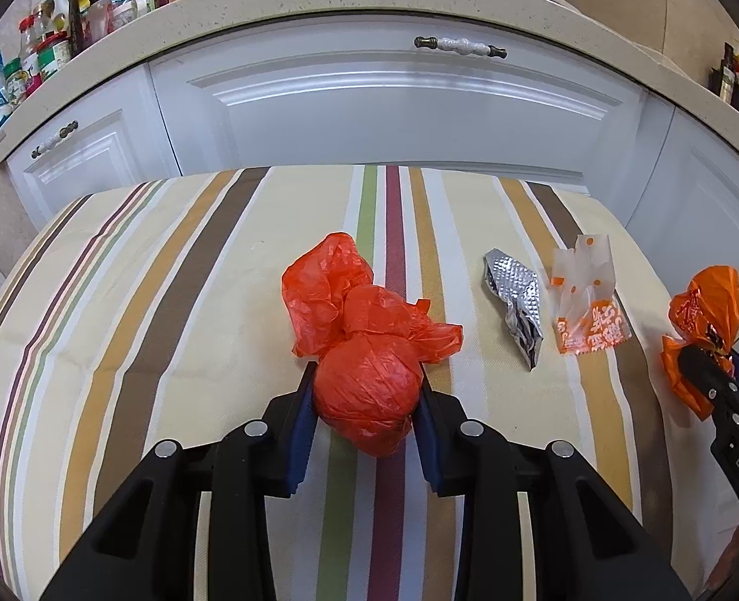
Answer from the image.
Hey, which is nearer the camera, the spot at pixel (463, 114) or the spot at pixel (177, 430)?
spot at pixel (177, 430)
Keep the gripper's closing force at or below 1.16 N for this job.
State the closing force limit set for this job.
The closing force limit is 1.16 N.
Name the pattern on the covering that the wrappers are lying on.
Multicoloured stripes
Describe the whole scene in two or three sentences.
A black two-fingered gripper is at a crumpled plastic bundle above a covered surface, with a shiny silver wrapper and a small printed clear packet lying to the right. Another orange bundle is by a second black gripper at the right edge. Behind are pale cabinets under a curved counter, with bottles and jars at the upper left.
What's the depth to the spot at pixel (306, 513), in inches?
4.0
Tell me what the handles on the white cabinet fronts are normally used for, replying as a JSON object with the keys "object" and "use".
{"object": "cabinet handle", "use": "pulling a door or drawer open and pushing it closed"}
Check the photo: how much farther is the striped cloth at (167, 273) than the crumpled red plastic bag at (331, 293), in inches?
2.8
